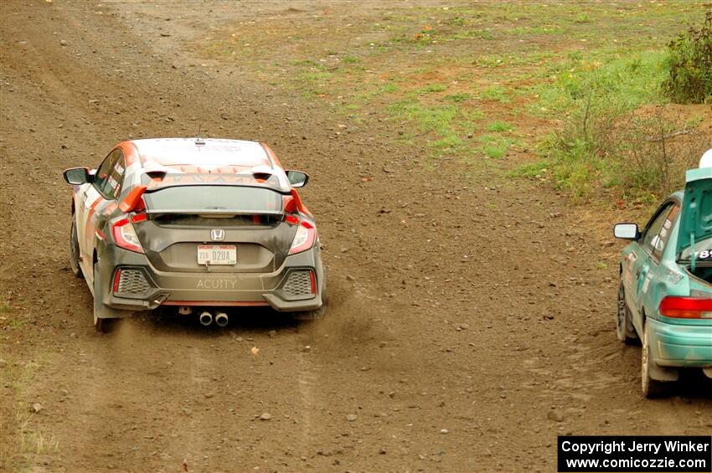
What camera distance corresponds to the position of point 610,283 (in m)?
26.5

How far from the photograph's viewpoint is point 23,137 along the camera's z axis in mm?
38594

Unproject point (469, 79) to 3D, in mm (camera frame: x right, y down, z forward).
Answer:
(2118, -2923, 45156)

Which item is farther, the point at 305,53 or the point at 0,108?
the point at 305,53

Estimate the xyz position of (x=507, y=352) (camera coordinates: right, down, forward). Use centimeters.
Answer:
(137, 105, 2197)

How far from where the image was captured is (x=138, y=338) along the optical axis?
2173 cm

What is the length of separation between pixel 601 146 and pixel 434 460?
18816 mm

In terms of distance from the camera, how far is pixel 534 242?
97.9 ft

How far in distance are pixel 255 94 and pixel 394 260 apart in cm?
1688

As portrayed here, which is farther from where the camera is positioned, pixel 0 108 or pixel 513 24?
pixel 513 24

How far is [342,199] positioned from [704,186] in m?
15.9

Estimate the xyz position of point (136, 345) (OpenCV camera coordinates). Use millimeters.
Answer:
(-1938, 963, 21406)

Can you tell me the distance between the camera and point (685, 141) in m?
34.3

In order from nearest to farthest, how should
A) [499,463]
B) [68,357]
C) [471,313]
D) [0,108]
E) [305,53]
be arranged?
1. [499,463]
2. [68,357]
3. [471,313]
4. [0,108]
5. [305,53]

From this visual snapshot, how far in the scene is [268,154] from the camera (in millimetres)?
24359

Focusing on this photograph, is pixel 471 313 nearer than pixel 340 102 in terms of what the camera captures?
Yes

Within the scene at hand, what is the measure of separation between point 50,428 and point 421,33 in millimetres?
36552

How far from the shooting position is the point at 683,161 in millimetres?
32031

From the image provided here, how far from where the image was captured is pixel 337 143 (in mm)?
38656

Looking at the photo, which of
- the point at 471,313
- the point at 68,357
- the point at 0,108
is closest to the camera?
the point at 68,357

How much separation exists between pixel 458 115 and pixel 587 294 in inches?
602

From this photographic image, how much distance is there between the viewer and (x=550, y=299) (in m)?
25.5

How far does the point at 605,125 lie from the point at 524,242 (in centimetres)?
588
